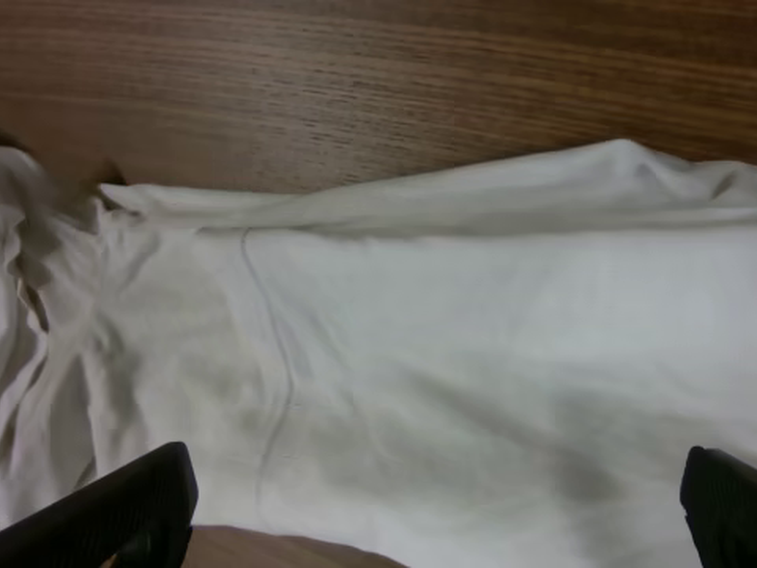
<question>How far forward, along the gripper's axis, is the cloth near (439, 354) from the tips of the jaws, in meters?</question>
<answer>Along the tool axis, the cloth near (439, 354) sits beyond the tool tip by 0.095 meters.</answer>
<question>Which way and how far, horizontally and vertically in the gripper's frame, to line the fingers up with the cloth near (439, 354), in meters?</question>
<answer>The in-plane displacement from the gripper axis to the cloth near (439, 354) amounts to 0.004 meters left and 0.035 meters down.</answer>
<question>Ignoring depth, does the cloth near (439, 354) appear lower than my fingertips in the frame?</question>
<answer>No.</answer>
